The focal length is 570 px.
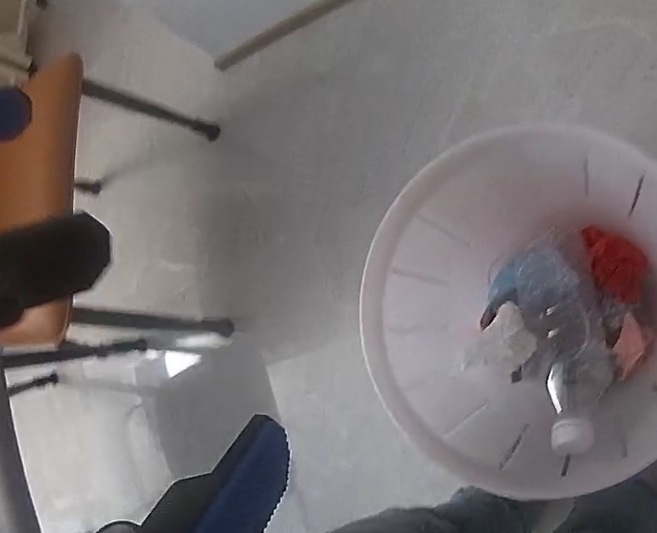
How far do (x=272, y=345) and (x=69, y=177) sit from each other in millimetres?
496

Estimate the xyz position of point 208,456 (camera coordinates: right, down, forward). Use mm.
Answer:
(-270, 393, 1156)

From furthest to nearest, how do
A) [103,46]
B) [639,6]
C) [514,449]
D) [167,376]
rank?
1. [103,46]
2. [167,376]
3. [639,6]
4. [514,449]

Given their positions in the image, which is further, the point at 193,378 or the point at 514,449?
the point at 193,378

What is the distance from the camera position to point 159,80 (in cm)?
129.9

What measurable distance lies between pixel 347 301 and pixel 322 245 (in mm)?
114

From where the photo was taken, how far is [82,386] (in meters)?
1.366

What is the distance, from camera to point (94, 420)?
52.80 inches

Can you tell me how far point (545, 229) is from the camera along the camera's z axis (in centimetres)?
46.5

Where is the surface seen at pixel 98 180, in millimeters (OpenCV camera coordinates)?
(-599, -210, 1373)

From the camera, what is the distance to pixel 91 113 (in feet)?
4.654

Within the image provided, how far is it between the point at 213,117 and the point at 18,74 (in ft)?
3.195

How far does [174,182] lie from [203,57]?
0.943ft

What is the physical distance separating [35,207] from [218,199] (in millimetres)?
460

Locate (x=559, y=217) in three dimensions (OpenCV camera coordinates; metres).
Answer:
(0.191, -0.042, 0.450)

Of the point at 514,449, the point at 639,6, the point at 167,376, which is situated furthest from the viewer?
the point at 167,376

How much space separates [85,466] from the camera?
136.3 centimetres

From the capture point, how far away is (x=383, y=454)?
3.166 ft

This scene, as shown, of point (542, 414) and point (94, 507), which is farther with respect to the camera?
point (94, 507)

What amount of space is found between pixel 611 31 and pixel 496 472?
2.537 ft

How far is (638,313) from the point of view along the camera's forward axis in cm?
45.8

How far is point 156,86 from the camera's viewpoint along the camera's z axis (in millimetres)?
1303

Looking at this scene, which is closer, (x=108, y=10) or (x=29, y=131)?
(x=29, y=131)
